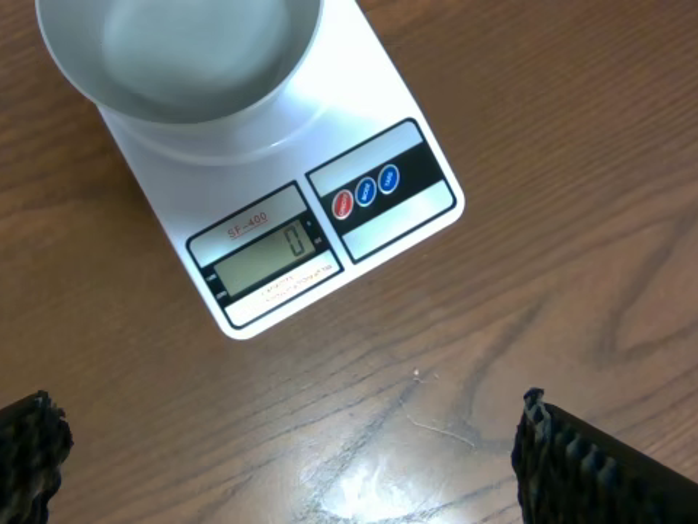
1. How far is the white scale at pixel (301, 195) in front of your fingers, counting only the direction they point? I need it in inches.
6.7 in
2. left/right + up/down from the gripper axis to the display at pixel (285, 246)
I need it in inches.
left: 0.2 in and down: 1.2 in
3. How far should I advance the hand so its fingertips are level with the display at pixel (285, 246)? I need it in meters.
0.158 m
